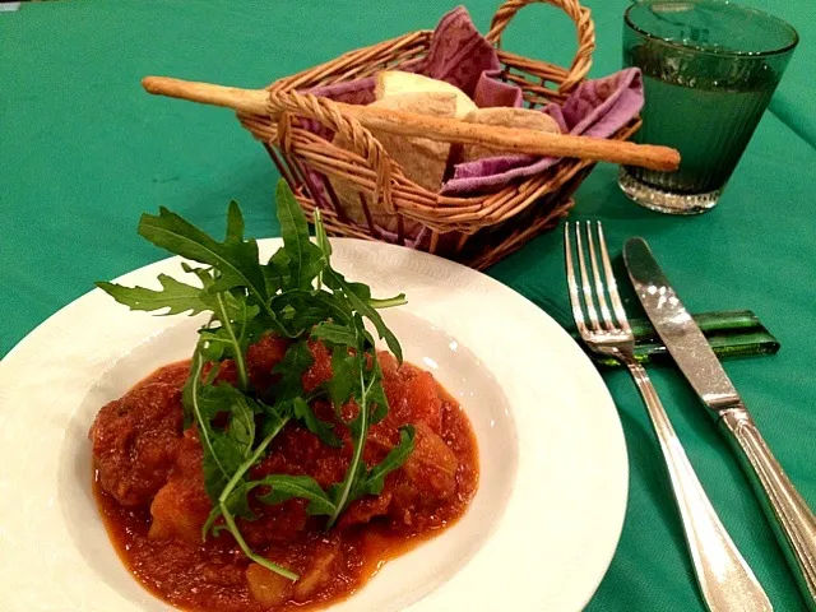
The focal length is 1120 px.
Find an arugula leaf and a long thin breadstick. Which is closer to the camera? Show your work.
Arugula leaf: pixel (357, 435), depth: about 40.9 cm
Long thin breadstick: pixel (436, 126), depth: about 48.7 cm
Comparison: 40.9 < 48.7
Closer: arugula leaf
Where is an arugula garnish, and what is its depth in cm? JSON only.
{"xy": [296, 319], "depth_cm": 42.3}
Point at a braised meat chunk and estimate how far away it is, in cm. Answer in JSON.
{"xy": [139, 436], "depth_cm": 42.6}
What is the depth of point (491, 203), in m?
0.481
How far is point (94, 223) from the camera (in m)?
0.563
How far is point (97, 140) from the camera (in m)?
0.629
